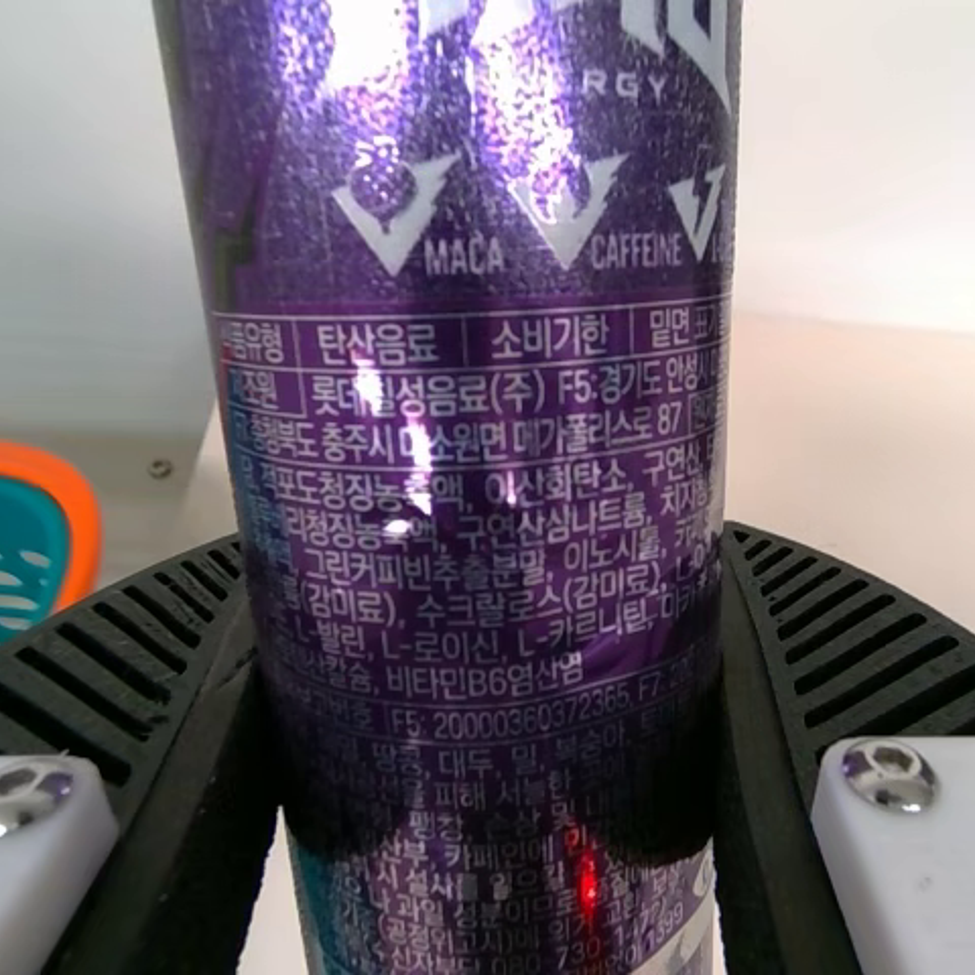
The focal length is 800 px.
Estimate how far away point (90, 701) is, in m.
0.084
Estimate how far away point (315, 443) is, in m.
0.073
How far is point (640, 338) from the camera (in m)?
0.073
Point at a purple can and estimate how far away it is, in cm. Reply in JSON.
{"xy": [464, 204], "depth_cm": 6.5}
